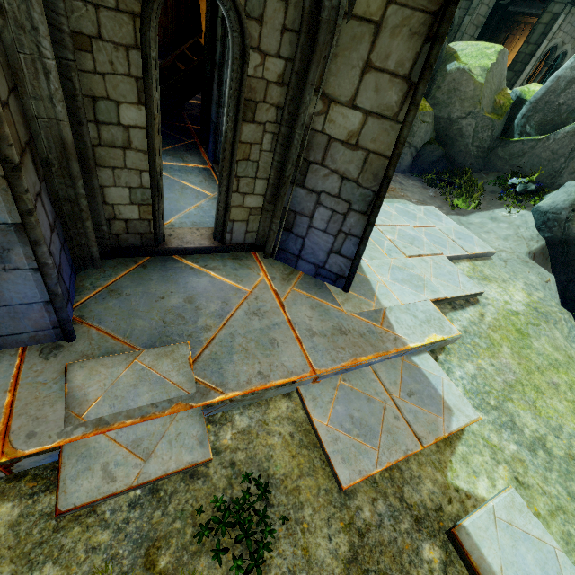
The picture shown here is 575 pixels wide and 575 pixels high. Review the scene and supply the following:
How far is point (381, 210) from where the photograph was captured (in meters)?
7.32

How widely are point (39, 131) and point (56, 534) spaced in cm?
319

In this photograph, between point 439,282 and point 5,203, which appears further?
point 439,282

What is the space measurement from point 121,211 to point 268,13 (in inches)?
102

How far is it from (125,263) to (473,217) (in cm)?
971

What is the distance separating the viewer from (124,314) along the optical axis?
3258 mm

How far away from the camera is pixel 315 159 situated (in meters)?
3.60

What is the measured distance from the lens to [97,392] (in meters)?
2.59

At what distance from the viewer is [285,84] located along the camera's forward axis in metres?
3.21

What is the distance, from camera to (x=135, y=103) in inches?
111

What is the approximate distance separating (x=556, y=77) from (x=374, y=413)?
41.2ft

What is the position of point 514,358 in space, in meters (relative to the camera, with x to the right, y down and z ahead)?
(3.77, 1.17, 4.78)

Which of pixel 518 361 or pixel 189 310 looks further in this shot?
pixel 518 361

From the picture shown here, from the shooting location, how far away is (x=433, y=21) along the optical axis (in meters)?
2.57

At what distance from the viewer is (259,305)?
390 cm

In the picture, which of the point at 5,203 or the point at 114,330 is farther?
the point at 114,330

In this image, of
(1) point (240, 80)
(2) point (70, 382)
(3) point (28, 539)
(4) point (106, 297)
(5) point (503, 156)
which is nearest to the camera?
(3) point (28, 539)

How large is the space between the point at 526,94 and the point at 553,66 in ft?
27.8

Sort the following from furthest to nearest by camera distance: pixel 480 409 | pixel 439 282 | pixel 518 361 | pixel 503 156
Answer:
pixel 503 156, pixel 439 282, pixel 518 361, pixel 480 409

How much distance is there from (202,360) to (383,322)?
2.63 metres

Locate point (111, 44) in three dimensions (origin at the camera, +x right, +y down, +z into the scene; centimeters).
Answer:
(-151, -209, 247)

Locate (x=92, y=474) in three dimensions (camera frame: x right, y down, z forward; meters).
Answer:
(-1.51, 1.44, 2.21)

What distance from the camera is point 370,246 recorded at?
5.84m
